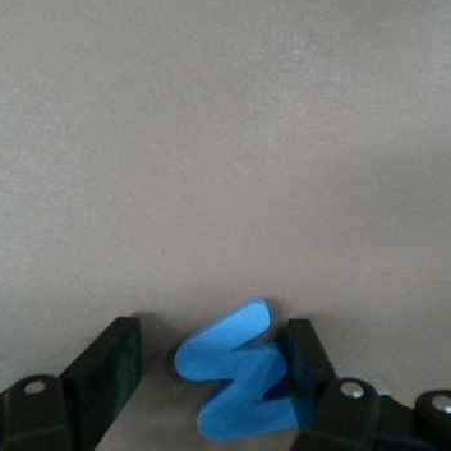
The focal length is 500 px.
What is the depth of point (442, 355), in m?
0.155
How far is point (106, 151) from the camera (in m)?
0.156
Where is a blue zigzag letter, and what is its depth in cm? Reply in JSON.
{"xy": [219, 353], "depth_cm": 14.5}
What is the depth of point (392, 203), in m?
0.156
